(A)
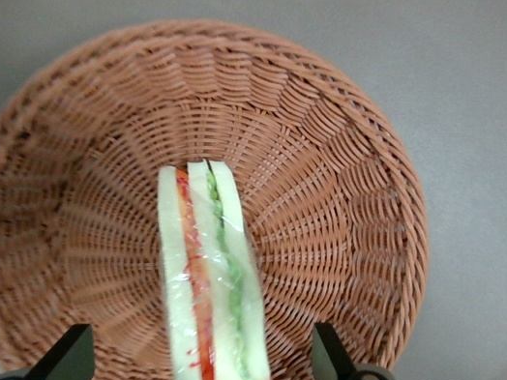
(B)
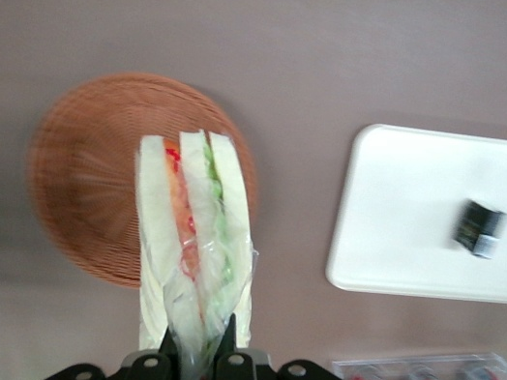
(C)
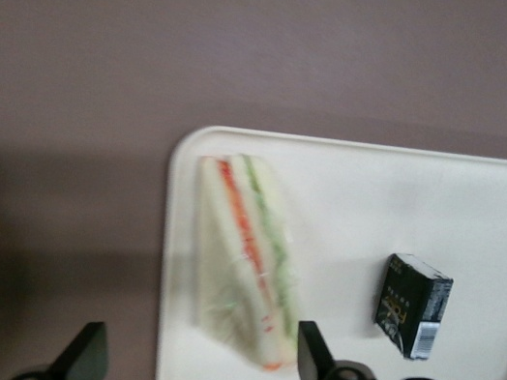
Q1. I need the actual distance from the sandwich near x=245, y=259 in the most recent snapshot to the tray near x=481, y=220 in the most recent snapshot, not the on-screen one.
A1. Looks like 244mm.

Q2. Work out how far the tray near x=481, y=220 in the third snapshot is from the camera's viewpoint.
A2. Estimated at 352mm.

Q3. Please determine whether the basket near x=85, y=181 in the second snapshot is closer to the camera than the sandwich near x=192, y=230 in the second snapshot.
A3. No.

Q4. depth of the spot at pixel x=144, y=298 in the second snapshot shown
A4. Depth: 163mm.

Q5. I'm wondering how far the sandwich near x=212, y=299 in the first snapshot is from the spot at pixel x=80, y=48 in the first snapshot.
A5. Around 156mm, point to point.

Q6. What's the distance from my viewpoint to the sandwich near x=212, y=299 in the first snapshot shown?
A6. Its depth is about 183mm.

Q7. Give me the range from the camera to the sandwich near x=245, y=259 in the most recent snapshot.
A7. Close to 248mm.

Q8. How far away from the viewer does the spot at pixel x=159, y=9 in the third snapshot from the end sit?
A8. I'd estimate 259mm.

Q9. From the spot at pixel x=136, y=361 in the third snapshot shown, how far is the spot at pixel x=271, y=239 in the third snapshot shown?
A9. It's about 164mm.

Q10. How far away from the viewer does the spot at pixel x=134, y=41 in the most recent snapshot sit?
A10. The camera is 260mm from the spot at pixel x=134, y=41 in the most recent snapshot.

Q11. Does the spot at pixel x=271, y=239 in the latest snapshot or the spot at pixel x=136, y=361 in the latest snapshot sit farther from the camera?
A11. The spot at pixel x=136, y=361 in the latest snapshot is farther.

